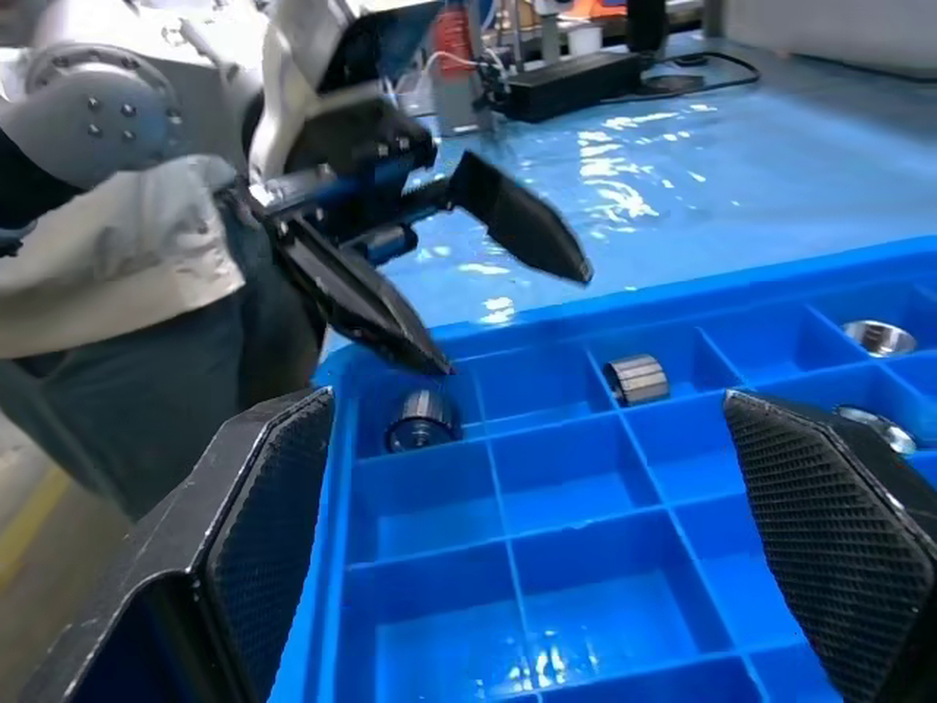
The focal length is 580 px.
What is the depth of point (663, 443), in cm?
23.1
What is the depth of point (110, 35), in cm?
22.0
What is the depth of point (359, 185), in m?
0.208
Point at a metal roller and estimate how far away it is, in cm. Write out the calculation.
Position in the image: (428, 423)
Edge pixels: (390, 425), (455, 412)
Size in pixels = √((455 - 390)² + (425 - 412)²) = 66 px
Real size ≈ 2.9 cm
Depth = focal length · real size / size in pixels = 580 · 2.9 / 66 = 25.5 cm
